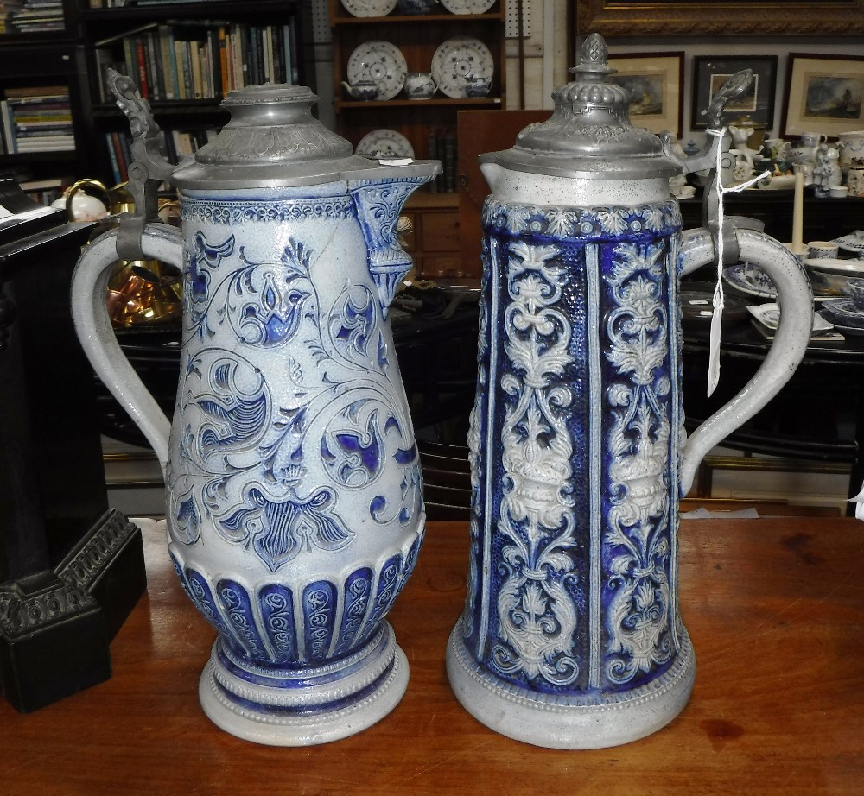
object width the stoneware stein at 592,423: 19 centimeters
larger_object the stoneware stein at 592,423 or the white string on tag: the stoneware stein
